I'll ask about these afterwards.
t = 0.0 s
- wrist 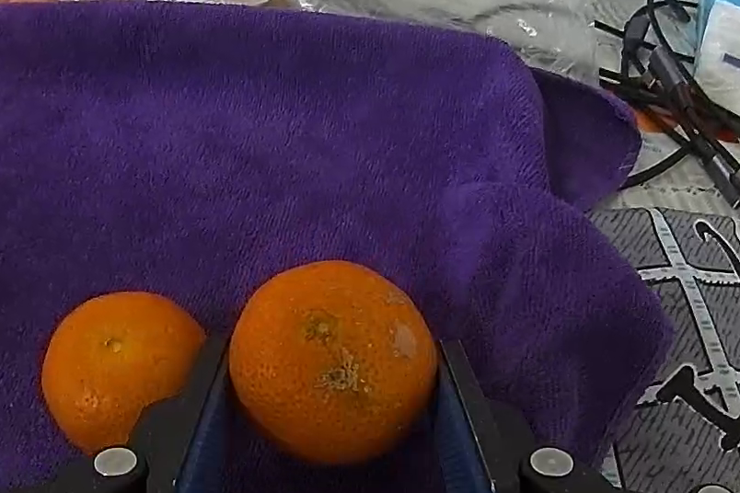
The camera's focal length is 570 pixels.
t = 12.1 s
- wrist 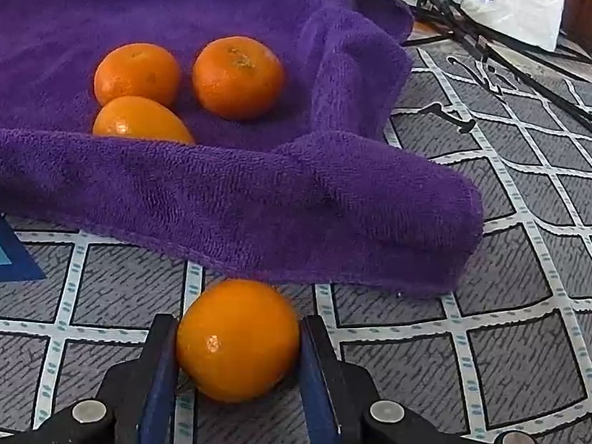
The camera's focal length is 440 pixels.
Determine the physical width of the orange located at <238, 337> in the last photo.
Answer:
approx. 3.2 cm
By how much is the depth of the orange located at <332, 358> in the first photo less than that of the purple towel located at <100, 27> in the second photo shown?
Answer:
17.6 cm
